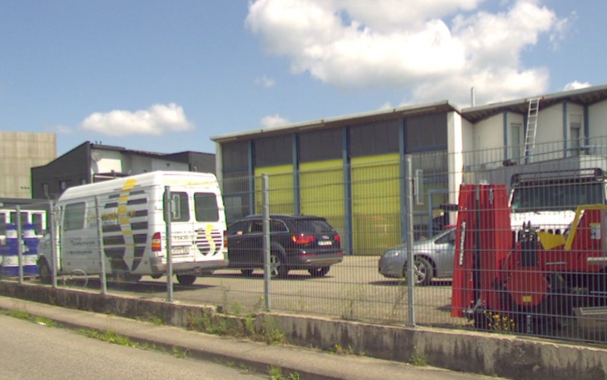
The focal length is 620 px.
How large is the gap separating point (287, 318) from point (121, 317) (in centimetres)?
447

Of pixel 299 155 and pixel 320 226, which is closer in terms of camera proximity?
pixel 320 226

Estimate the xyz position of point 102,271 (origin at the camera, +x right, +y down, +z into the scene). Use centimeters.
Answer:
(-387, 153, 1225)

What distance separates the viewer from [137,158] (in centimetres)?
5400

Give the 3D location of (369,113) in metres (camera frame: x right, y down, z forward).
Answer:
(2.98, -3.30, 27.76)

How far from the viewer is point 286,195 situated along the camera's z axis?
3197 cm

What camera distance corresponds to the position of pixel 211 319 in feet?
30.4

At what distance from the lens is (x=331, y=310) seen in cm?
941

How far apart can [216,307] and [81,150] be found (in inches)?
1823

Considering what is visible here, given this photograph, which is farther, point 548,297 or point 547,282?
point 547,282

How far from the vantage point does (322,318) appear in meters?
7.77

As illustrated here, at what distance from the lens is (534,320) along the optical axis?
579cm

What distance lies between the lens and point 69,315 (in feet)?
40.2

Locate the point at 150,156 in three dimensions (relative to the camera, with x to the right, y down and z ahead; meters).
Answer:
(-12.29, -2.59, 51.46)

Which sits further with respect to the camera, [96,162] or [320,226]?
[96,162]

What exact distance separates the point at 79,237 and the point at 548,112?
18.2 m

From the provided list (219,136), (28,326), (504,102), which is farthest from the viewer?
(219,136)

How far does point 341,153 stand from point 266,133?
4.48m

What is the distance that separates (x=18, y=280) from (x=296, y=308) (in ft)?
31.1

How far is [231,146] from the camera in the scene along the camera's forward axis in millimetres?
34448

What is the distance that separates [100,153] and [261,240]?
4685 centimetres

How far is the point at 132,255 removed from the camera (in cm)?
1363

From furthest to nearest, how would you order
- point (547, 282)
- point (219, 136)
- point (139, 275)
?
point (219, 136)
point (139, 275)
point (547, 282)
